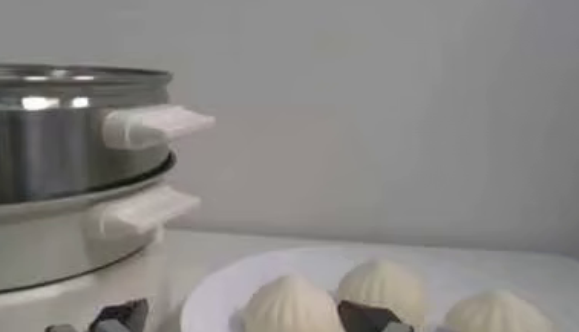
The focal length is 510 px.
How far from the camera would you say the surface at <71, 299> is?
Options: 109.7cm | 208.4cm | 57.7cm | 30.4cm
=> 30.4cm
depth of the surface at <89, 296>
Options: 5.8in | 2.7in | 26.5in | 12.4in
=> 12.4in
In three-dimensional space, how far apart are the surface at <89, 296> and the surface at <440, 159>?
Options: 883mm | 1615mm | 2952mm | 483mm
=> 483mm
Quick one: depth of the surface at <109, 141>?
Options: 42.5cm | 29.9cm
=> 29.9cm
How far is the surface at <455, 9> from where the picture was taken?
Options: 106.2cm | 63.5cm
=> 63.5cm
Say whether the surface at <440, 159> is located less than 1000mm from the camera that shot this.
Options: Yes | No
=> Yes
